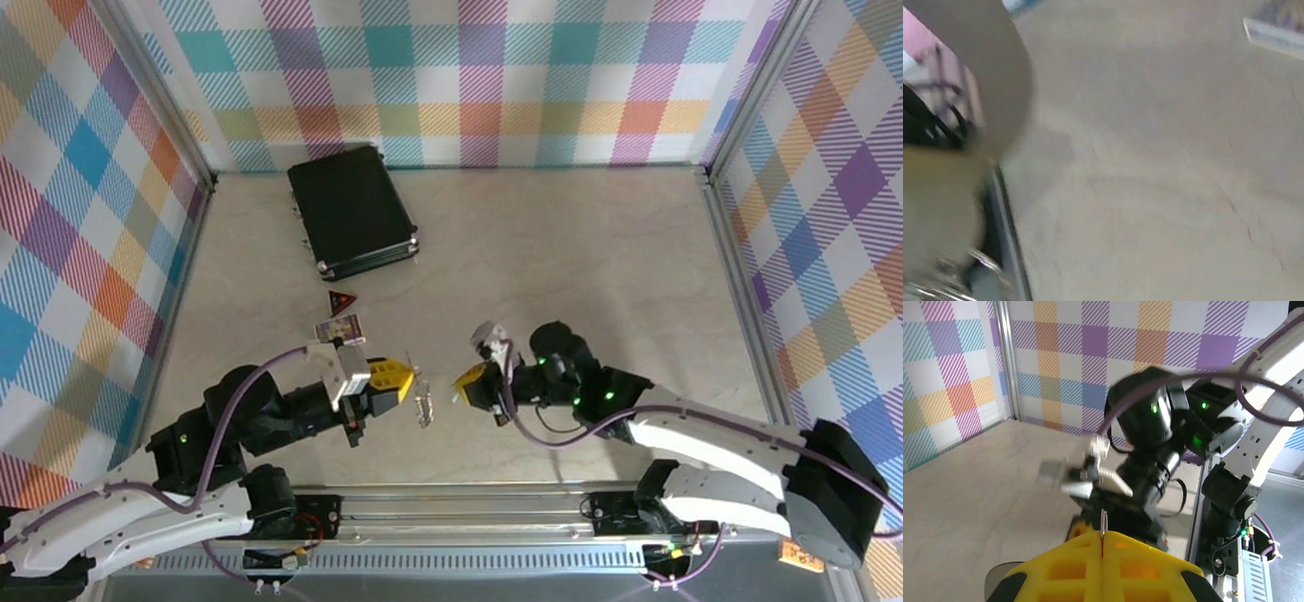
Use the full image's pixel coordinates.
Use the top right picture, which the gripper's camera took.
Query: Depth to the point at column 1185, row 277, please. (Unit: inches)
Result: 10.4 inches
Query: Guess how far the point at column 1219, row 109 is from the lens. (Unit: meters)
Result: 0.335 meters
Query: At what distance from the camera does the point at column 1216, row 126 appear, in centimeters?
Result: 32.6 centimeters
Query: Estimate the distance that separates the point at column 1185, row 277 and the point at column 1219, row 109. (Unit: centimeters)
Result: 13.5 centimeters
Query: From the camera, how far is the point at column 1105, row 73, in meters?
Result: 0.434 meters
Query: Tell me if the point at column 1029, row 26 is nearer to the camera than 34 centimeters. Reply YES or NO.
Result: NO
